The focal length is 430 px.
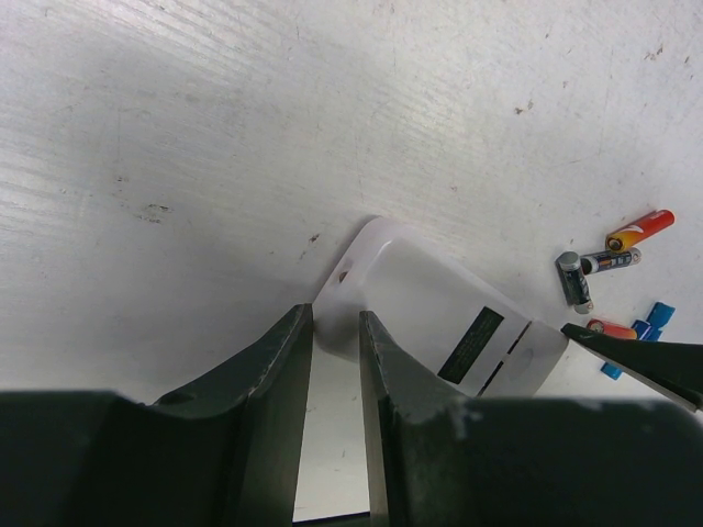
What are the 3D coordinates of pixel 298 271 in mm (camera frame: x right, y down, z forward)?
(-18, 1, 156)

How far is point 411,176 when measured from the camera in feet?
0.529

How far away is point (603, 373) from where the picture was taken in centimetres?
29.6

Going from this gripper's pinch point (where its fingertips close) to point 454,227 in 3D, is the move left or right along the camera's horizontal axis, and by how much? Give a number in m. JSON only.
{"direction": "right", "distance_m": 0.049}

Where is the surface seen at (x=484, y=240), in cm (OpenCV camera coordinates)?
(6.0, -1.2, 19.2)

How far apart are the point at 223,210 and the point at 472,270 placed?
0.377 ft

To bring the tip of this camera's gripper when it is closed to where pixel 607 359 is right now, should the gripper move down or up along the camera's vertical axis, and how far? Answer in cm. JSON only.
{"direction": "down", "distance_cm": 2.1}

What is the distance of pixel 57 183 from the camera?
0.370 ft

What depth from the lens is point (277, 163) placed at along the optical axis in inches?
5.39

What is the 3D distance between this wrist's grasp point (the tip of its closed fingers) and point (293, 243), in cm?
3.0

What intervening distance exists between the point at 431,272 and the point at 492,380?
7.7 centimetres

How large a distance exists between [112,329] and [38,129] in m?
0.061

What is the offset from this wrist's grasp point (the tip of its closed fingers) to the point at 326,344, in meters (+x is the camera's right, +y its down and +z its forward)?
(-0.003, 0.010, 0.008)

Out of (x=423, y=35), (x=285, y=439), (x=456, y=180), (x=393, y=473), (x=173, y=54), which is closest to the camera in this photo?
(x=393, y=473)

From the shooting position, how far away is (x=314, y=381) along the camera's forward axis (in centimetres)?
17.9

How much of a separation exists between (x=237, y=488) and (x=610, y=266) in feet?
0.758

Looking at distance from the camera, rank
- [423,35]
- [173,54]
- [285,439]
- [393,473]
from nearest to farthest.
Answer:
[393,473] < [285,439] < [173,54] < [423,35]

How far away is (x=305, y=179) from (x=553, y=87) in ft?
0.368

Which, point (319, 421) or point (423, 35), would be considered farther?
point (319, 421)

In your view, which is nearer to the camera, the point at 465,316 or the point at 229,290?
the point at 229,290

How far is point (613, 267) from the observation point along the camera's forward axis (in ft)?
0.758

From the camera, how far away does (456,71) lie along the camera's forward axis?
0.501 feet

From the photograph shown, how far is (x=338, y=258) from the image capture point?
0.161 m

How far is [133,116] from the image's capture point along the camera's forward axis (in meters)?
0.115

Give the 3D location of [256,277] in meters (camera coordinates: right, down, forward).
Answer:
(-0.032, 0.003, 0.149)

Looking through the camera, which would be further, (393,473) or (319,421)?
(319,421)

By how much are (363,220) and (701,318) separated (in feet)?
1.073
